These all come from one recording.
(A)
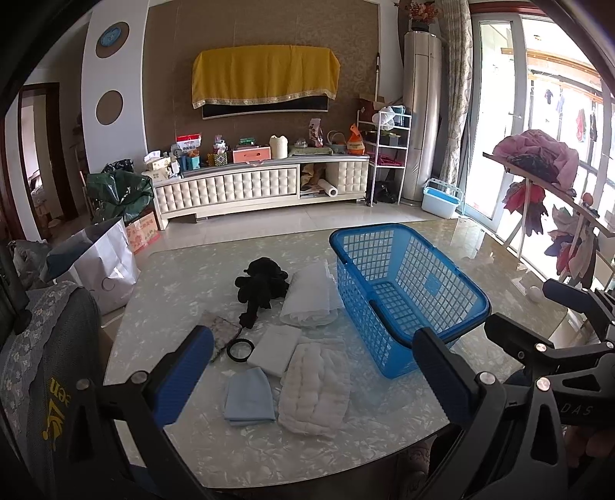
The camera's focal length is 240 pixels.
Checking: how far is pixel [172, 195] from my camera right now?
144.0 centimetres
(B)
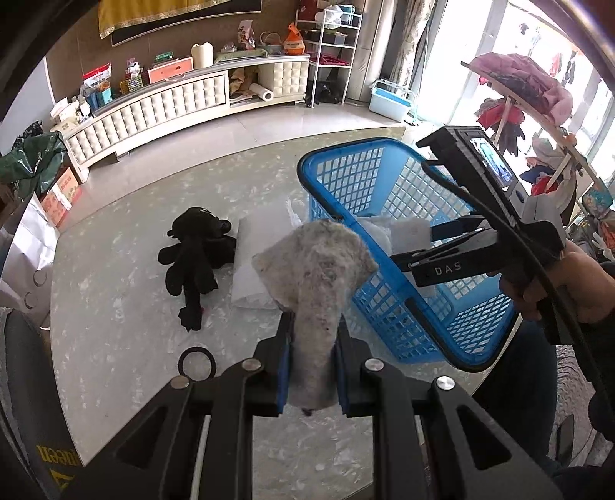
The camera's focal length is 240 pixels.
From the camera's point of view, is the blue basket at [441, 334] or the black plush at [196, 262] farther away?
the black plush
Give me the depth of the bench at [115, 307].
23.9 centimetres
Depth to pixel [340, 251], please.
9.9 centimetres
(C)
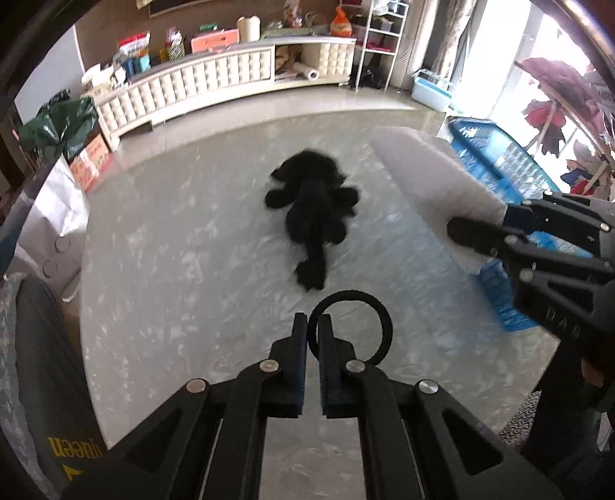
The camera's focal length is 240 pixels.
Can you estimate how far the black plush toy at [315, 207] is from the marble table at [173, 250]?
16.6 centimetres
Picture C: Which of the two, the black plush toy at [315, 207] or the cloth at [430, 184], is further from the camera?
the black plush toy
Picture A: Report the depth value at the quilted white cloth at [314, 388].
29.1 centimetres
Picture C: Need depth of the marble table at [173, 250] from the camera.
23.4 centimetres
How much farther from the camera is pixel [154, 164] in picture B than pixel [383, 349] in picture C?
89.0 centimetres
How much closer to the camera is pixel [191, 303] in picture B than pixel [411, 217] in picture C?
3.9 centimetres
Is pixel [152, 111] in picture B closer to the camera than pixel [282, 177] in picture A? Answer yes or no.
yes
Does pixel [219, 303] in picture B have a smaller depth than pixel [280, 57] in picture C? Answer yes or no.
yes
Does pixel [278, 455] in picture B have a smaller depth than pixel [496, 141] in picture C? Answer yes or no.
yes
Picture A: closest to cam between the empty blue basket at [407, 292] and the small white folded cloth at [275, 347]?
the small white folded cloth
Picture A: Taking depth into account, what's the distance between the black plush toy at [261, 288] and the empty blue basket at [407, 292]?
28.5 centimetres
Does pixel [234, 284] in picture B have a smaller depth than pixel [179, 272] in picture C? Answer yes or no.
no
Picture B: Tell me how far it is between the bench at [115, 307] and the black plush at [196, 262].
15.8 centimetres
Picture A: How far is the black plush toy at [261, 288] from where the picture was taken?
41.8 centimetres
